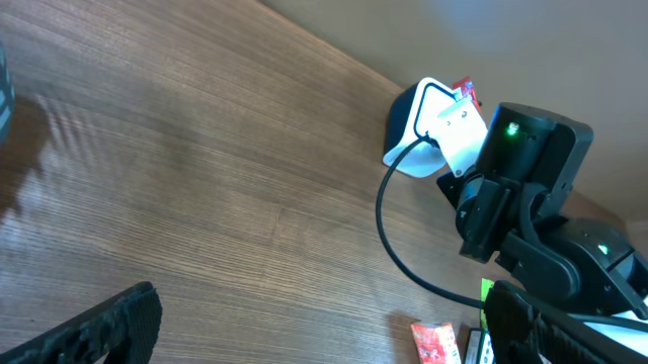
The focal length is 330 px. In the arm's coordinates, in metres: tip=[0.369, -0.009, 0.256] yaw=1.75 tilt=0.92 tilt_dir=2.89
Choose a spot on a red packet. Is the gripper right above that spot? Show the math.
Red packet: pixel (435, 340)
Where the gripper would land: (189, 300)
Error right in the image ≈ 0.285 m
Error up in the image ≈ -0.043 m
Image right, in the arm's axes = (cos(yaw), sin(yaw)) = (cos(1.75), sin(1.75)) = (-0.178, 0.984)
Image up, in the arm's axes = (-sin(yaw), cos(yaw)) = (-0.984, -0.178)
Move = error right · image right + error up · image up = 0.285 · (-0.178, 0.984) + (-0.043) · (-0.984, -0.178) = (-0.008, 0.288) m
New position = tip + move = (0.369, -0.009) + (-0.008, 0.288) = (0.361, 0.279) m
Distance to move = √((-0.008)² + 0.288²) = 0.288 m
Lined up (within 0.02 m)? 0.288 ≥ 0.02, so no
